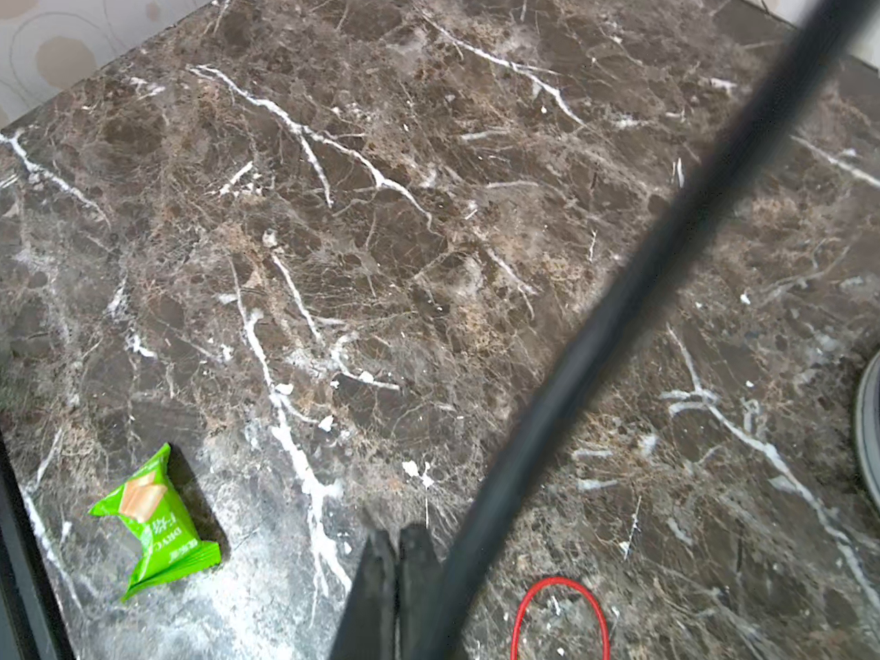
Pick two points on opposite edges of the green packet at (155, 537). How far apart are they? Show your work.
Real size ≈ 6.3 cm
Endpoints: (131, 476), (172, 580)
Size in pixels = √((172 − 131)² + (580 − 476)²) = 112 px
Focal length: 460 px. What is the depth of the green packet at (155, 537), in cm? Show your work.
Distance from the camera = focal length × real size / size in pixels = 460 × 6.3 / 112 = 25.9 cm
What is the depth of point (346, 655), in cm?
6.2
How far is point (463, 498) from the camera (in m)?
0.28
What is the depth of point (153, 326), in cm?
35.7
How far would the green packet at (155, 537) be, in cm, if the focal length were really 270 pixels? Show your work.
Distance from the camera = focal length × real size / size in pixels = 270 × 6.3 / 112 = 15.2 cm
